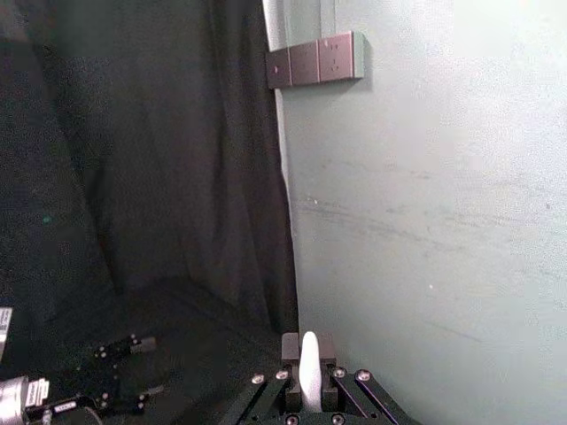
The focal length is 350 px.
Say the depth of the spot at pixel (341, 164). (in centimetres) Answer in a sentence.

It's 84 centimeters away.

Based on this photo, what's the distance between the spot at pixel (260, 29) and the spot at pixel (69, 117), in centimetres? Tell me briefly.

Looks like 49 centimeters.

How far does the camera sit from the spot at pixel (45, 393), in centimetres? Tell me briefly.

About 42 centimeters.

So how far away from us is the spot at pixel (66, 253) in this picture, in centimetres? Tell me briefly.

Close to 80 centimeters.

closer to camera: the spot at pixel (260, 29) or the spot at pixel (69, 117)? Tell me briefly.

Going with the spot at pixel (69, 117).

